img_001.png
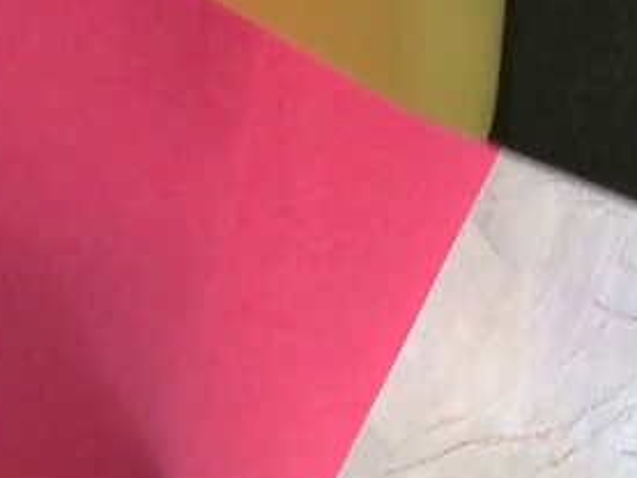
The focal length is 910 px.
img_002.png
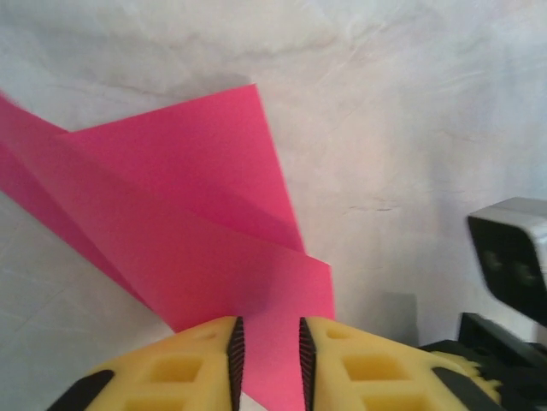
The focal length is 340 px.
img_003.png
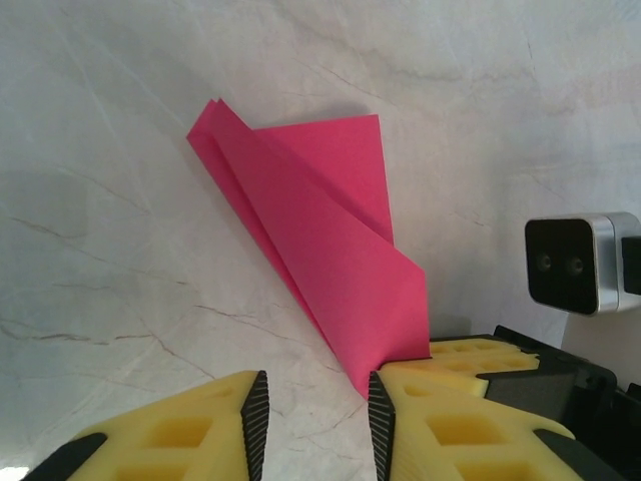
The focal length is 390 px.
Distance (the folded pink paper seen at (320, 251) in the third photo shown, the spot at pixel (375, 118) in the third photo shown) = 5.9 cm
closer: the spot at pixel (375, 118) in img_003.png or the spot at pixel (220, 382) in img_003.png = the spot at pixel (220, 382) in img_003.png
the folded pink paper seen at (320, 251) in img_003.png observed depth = 14.1 cm
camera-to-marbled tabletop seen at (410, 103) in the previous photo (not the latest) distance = 16.2 cm
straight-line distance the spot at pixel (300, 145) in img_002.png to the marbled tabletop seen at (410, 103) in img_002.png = 7.4 cm
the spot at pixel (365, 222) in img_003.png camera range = 15.8 cm
